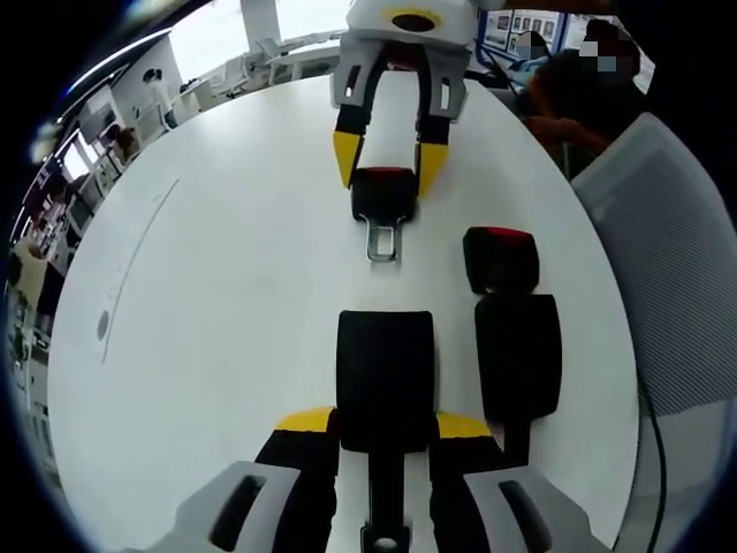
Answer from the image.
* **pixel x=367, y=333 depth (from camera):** 4.6 inches
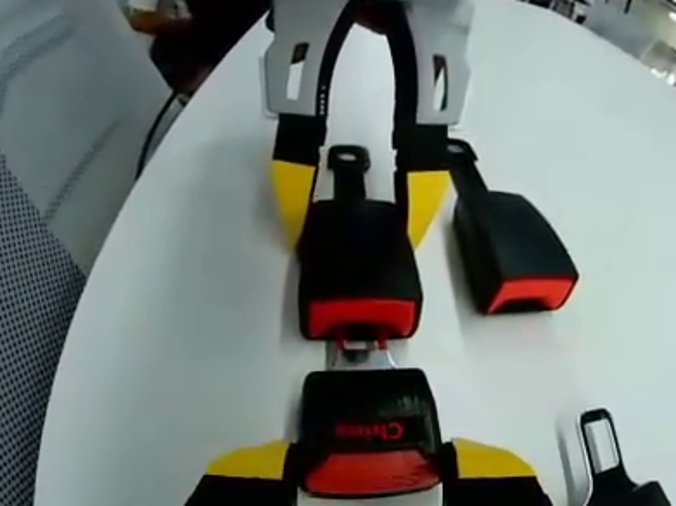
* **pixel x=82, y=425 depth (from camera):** 5.0 inches
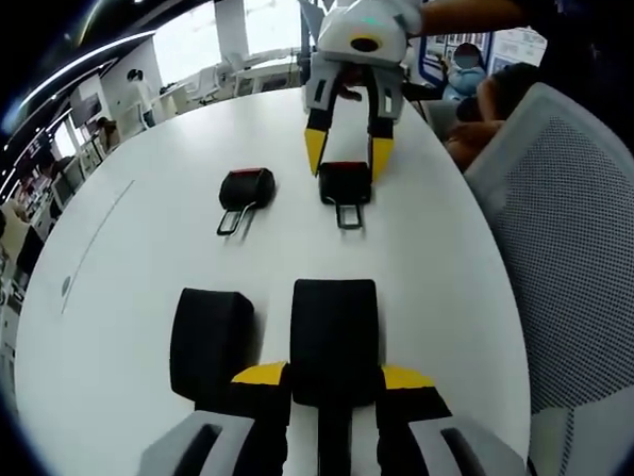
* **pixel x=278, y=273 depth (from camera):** 7.0 inches
